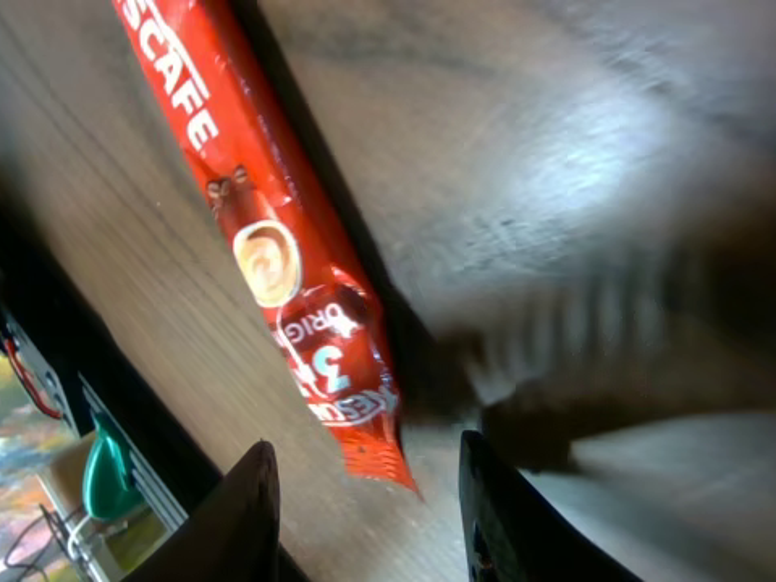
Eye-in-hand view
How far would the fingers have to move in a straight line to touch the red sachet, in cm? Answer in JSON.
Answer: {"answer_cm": 4.3}
